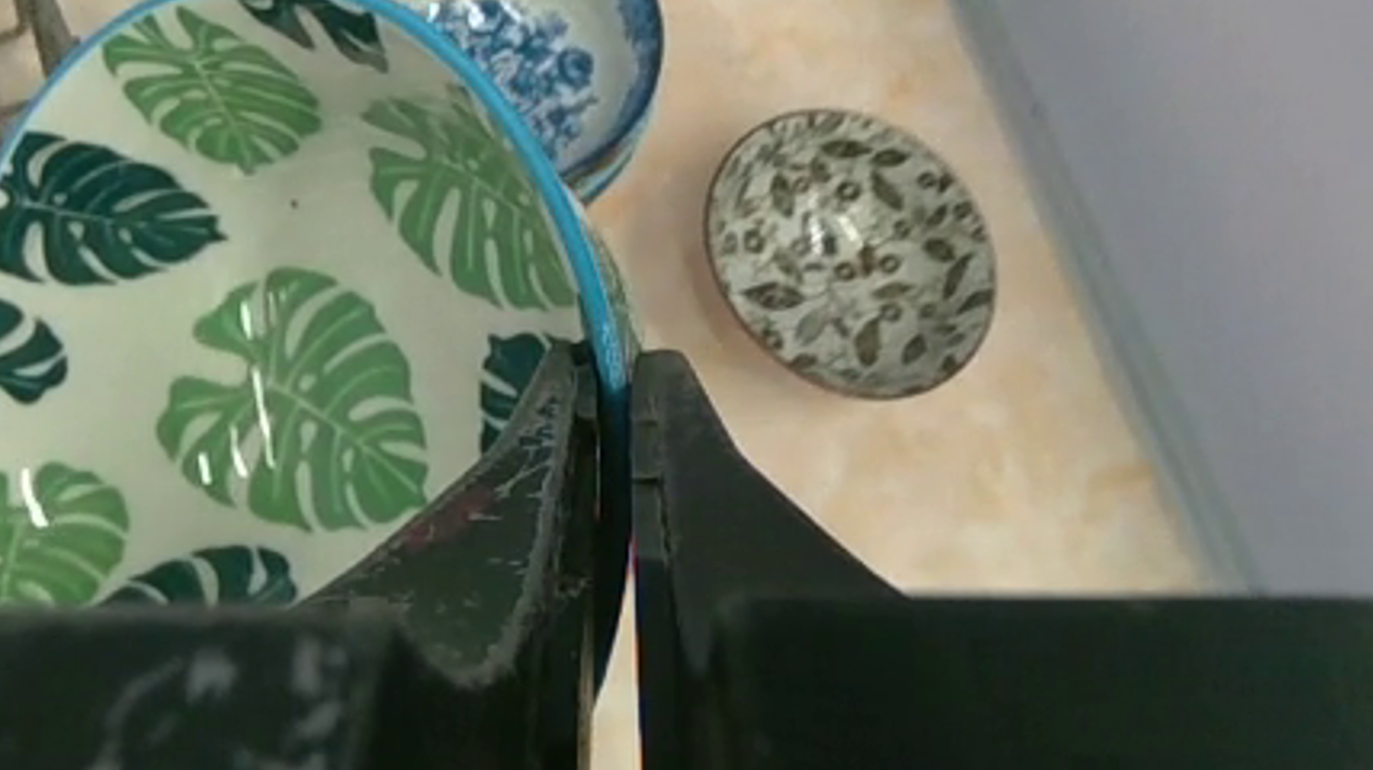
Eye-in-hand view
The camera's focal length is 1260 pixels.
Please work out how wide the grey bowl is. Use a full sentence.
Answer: Width-wise, the grey bowl comes in at 4.7 inches.
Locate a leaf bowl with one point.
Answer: (242,316)
